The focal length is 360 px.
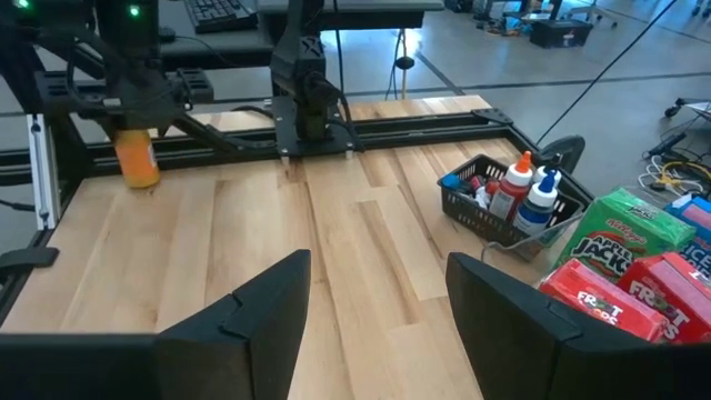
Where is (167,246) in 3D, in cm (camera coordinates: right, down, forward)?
(-23.3, 5.5, 44.9)

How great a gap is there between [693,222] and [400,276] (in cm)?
28.5

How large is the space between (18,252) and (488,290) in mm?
546

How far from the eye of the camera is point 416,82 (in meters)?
3.129

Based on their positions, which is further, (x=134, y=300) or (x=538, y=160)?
(x=538, y=160)

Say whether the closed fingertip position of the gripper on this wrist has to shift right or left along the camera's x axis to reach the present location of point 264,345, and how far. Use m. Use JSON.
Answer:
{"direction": "left", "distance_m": 0.027}

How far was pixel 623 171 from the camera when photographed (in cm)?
220.5

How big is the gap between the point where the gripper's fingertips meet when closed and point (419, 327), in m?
0.298

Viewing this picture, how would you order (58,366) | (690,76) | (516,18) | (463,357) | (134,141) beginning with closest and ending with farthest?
(58,366)
(463,357)
(134,141)
(690,76)
(516,18)

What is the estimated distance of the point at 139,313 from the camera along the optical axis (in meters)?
0.378

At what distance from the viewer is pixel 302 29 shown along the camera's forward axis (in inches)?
19.81

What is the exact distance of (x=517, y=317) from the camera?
69mm

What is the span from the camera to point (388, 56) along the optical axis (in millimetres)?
3352

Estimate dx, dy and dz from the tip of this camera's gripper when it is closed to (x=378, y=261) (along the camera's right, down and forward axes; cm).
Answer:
(2.0, 5.5, 33.4)

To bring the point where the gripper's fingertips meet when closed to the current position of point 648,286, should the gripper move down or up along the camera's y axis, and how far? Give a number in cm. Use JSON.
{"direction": "down", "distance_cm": 5.0}

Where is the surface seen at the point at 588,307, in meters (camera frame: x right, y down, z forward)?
(0.173, 0.077, 0.263)

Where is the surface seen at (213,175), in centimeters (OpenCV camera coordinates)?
(-21.8, -4.2, 56.3)

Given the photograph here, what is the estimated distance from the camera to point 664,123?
2.689 m

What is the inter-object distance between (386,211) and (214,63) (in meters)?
0.597

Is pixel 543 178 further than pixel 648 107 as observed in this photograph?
No

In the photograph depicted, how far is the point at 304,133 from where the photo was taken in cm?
59.7

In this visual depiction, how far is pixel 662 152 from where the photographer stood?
2340 mm

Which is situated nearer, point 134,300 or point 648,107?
point 134,300

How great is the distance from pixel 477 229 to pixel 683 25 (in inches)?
253.48

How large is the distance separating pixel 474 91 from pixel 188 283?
3065 millimetres

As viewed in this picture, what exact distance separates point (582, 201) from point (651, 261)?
0.263 m

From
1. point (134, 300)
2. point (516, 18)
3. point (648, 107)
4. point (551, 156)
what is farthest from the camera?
point (516, 18)
